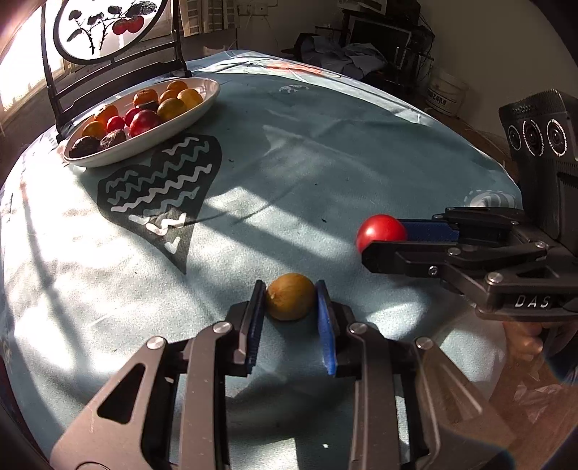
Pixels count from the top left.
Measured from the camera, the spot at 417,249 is 98 mm away.
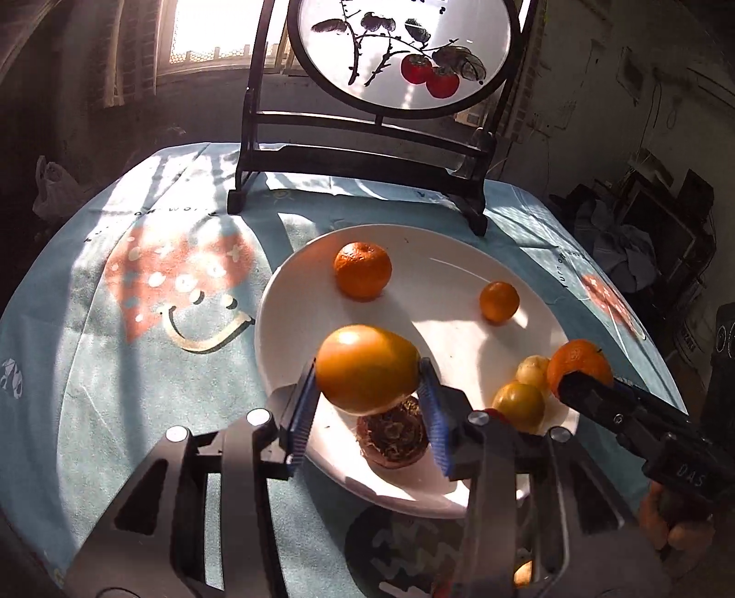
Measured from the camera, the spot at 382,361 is 101 mm away.
